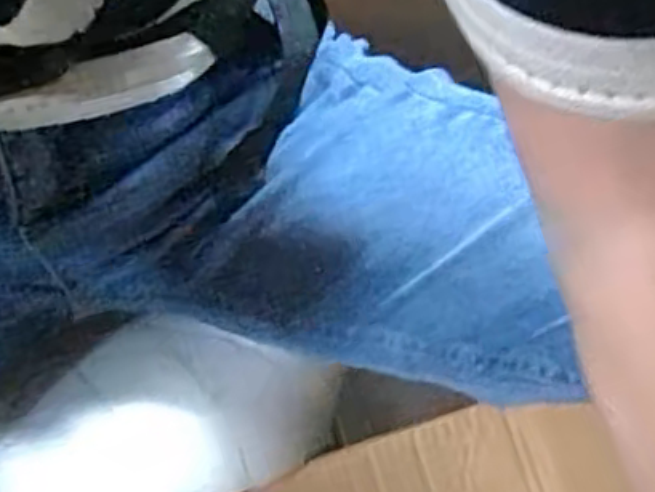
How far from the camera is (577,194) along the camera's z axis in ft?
0.874

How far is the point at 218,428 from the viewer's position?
46.8cm

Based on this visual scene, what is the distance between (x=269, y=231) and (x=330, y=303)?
0.044 metres

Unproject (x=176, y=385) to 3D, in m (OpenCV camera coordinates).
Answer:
(-0.074, 0.068, 0.476)

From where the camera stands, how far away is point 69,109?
0.370m

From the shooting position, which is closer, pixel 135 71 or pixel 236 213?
pixel 135 71

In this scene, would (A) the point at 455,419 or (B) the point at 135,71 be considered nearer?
(B) the point at 135,71

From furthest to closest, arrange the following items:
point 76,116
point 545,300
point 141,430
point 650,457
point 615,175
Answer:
point 141,430, point 545,300, point 76,116, point 650,457, point 615,175

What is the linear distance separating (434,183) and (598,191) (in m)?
0.176

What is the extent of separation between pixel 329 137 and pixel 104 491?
19.3 centimetres

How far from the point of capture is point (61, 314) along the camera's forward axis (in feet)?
1.508

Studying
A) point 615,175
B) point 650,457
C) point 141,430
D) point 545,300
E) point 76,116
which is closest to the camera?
point 615,175

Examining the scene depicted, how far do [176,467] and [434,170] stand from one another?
0.184 meters

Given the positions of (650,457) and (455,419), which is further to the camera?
(455,419)

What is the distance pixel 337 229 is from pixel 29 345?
156 mm

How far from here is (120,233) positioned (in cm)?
43.7

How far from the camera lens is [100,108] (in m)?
0.376

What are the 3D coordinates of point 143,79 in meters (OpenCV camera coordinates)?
(-0.073, -0.066, 0.382)

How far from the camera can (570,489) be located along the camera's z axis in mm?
509

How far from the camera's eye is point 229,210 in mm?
443

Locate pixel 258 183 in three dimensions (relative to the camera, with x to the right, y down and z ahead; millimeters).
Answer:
(-32, -29, 443)

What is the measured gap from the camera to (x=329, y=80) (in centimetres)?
45.3

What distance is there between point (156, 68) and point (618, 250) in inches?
7.99
